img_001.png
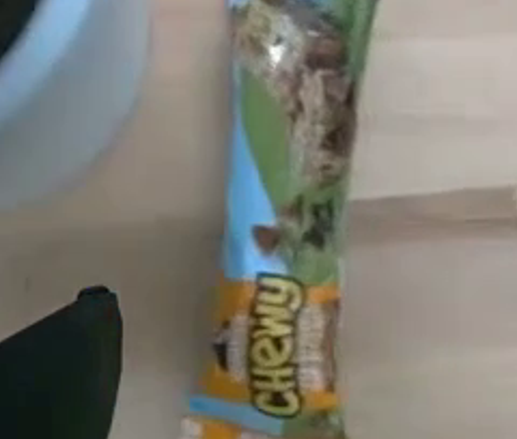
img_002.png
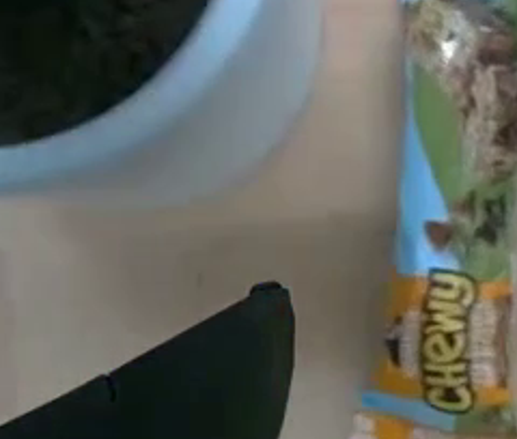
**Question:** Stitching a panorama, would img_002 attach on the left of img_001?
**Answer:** Yes.

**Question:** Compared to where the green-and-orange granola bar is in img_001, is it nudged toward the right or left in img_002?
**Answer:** Right.

